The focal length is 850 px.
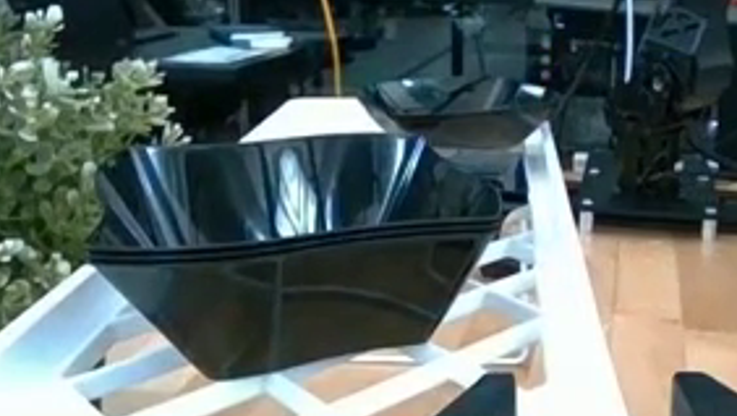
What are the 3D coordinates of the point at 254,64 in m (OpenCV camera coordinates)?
(-0.245, -0.323, 2.014)

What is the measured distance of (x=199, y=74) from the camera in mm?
1901

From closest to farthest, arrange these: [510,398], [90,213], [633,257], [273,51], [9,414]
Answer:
[510,398]
[9,414]
[90,213]
[633,257]
[273,51]

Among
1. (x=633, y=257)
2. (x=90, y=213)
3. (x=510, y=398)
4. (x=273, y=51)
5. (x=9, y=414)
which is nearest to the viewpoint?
(x=510, y=398)

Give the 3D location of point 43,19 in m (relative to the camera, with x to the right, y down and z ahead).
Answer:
(-0.121, -0.071, 0.353)

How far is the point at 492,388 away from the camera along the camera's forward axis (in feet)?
0.315

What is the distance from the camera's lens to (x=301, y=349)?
7.83 inches

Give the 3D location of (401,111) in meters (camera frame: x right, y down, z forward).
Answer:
(0.015, -0.041, 0.364)

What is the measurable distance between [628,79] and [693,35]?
0.222 ft

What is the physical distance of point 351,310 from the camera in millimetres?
199

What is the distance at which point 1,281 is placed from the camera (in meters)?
0.297

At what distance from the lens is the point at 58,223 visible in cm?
31.2

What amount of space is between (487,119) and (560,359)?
19.2cm

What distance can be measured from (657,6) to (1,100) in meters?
0.547

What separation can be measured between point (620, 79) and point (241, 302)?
1.952 feet

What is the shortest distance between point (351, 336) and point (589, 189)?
0.590 m

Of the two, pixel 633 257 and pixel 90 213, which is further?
pixel 633 257

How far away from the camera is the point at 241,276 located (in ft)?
0.599

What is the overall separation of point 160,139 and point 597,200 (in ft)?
1.516

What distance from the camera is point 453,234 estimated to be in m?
0.197

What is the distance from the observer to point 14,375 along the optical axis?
0.193 meters

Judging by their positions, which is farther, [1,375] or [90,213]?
[90,213]
